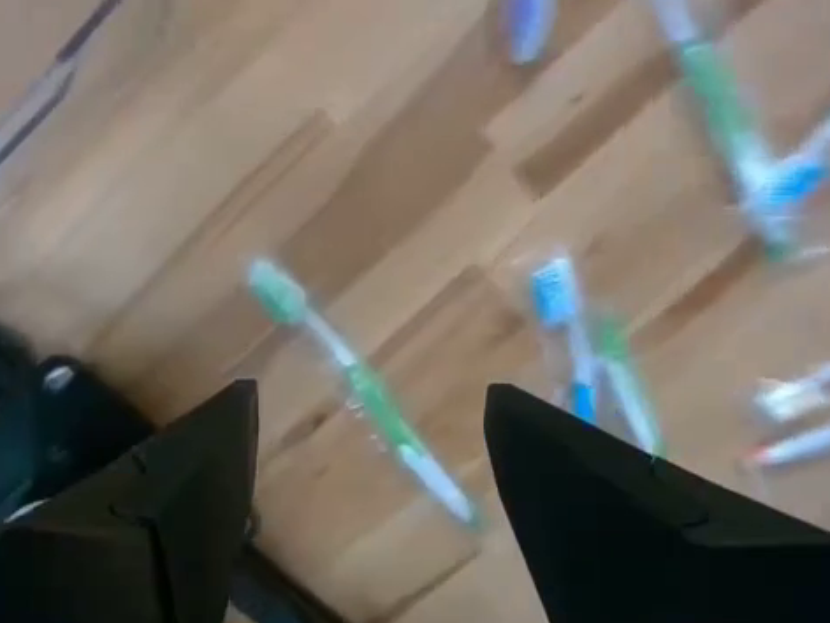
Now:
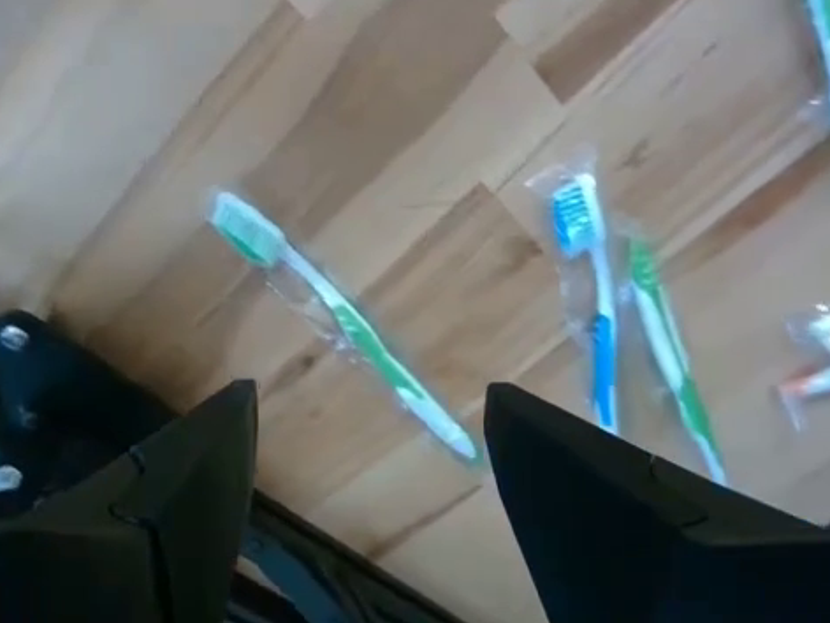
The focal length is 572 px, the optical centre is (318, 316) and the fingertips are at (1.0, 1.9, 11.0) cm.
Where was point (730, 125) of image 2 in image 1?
[672, 224]
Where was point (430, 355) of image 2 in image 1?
[431, 415]
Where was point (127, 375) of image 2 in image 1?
[151, 426]
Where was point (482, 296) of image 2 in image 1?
[477, 362]
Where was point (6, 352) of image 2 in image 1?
[49, 393]
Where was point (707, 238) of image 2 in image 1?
[665, 318]
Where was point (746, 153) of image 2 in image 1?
[686, 249]
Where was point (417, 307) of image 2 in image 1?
[420, 370]
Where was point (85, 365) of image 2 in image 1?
[119, 410]
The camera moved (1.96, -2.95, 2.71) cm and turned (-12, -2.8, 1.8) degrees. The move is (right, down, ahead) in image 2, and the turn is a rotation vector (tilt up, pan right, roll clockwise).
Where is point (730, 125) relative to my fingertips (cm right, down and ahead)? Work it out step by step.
In image 1: (672, 224)
Lens distortion: small
Without the rotation = (672, 224) rotated by (12, 2.8, -1.8) degrees = (730, 76)
Parallax in y = 76 - 125 = -49 px
Pixels from centre = 76 - 316 = -240 px
Depth = (focal length × move down - pixels from centre × move ahead) / parallax = (572 × (-2.95) - (-240) × 2.71) / (-49) = (-1687.4 - (-650.4)) / (-49) = -1037 / (-49) = 21.2 cm
Right of the camera ≈ 15.5 cm
Down from the camera ≈ -7.2 cm
Offset = (right, down, depth) - fingertips = (15.5, -7.2, 21.2) - (1.0, 1.9, 11.0) = (14.5, -9.1, 10.2) cm
Between the fingers? no
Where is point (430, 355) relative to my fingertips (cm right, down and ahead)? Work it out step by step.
In image 1: (431, 415)
Lens distortion: small
Without the rotation = (431, 415) rotated by (12, 2.8, -1.8) degrees = (460, 291)
Parallax in y = 291 - 355 = -64 px
Pixels from centre = 291 - 316 = -25 px
Depth = (focal length × move down - pixels from centre × move ahead) / parallax = (572 × (-2.95) - (-25) × 2.71) / (-64) = (-1687.4 - (-67.75)) / (-64) = -1619.65 / (-64) = 25.3 cm
Right of the camera = (x - centre x) × depth / focal length = (430 - 318) × 25.3 / 572 = 5.0 cm
Down from the camera = (y - centre y) × depth / focal length = (355 - 316) × 25.3 / 572 = 1.7 cm
Offset = (right, down, depth) - fingertips = (5.0, 1.7, 25.3) - (1.0, 1.9, 11.0) = (4.0, -0.2, 14.3) cm
Between the fingers? no
